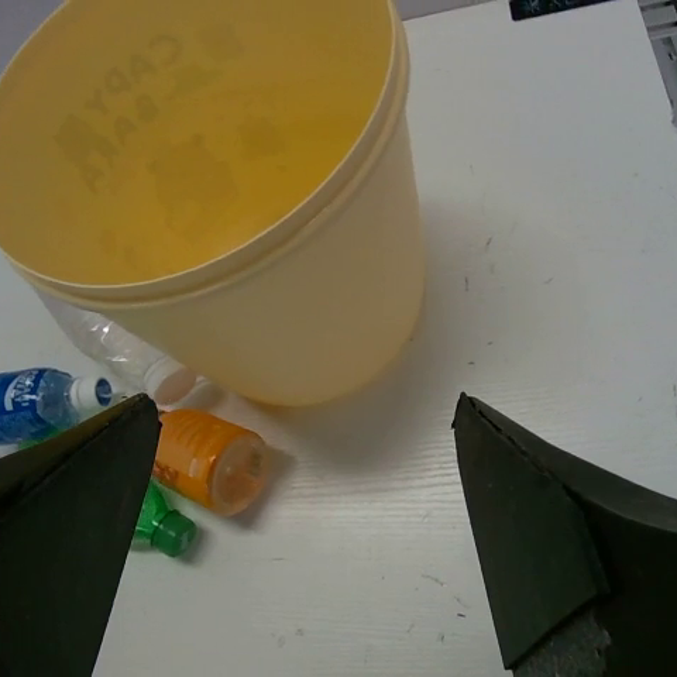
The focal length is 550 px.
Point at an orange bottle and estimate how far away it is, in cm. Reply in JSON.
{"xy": [210, 459], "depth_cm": 38.7}
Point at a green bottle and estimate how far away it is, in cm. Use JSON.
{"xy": [164, 528], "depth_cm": 41.3}
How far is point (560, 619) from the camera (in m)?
0.081
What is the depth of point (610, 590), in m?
0.067
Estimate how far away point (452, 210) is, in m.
0.489
